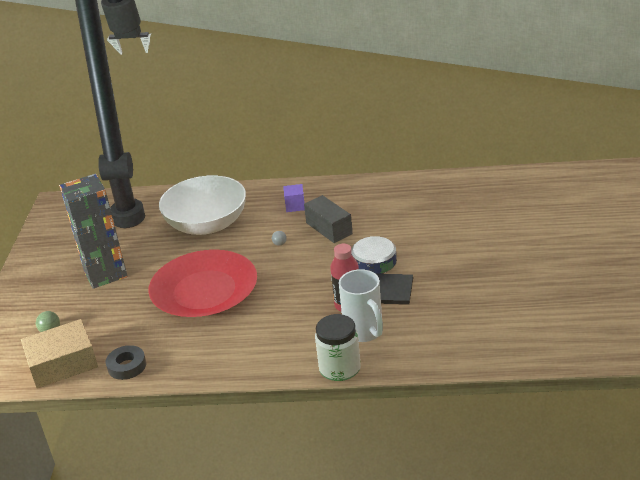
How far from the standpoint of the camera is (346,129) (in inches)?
164.68

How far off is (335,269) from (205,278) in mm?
295

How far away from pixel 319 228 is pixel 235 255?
183 millimetres

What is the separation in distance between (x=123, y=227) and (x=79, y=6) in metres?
0.46

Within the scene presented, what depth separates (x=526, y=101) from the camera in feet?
13.90

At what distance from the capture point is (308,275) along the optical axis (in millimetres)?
1900

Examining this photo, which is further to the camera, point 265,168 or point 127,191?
point 265,168

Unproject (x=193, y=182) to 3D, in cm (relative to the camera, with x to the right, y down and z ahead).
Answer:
(-26.8, -12.2, 211.9)

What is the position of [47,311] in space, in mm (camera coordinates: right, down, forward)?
(-494, 130, 1815)

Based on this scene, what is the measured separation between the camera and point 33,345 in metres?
1.73

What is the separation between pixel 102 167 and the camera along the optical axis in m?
2.02

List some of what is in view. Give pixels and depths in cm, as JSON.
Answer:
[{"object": "block", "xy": [294, 198], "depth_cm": 206.6}]

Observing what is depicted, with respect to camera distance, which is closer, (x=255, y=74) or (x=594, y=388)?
(x=594, y=388)

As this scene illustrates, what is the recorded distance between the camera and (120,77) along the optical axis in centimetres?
480.3

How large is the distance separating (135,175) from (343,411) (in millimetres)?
1620

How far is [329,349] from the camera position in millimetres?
1610

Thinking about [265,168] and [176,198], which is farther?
[265,168]

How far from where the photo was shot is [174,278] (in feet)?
6.29
